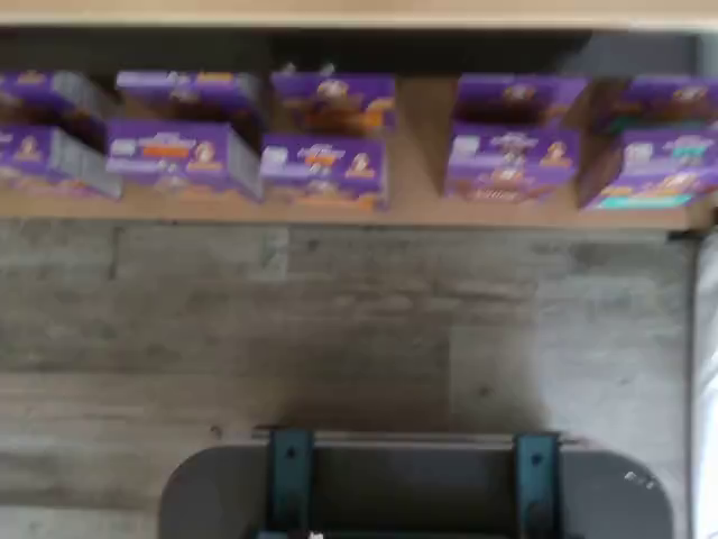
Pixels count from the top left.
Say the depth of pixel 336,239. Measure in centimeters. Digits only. 102.7
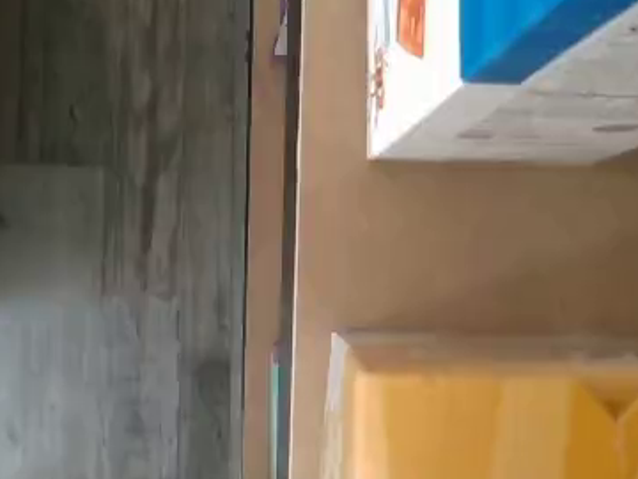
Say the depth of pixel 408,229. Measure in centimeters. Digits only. 33.3
